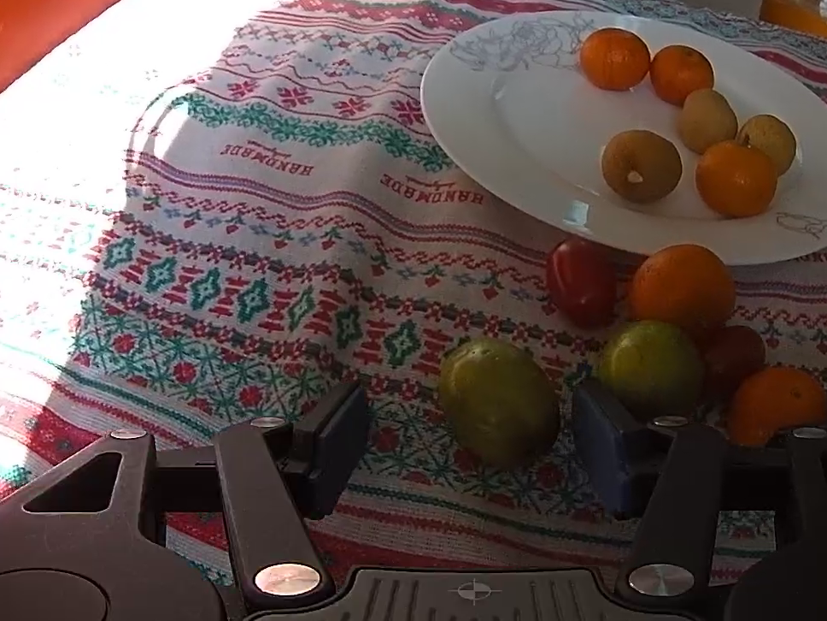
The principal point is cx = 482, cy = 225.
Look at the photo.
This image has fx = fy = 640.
Using the camera axes x right, y down, z forward, what are the x, y, z coordinates of the green citrus in millimeters?
=> [5, 39, 150]
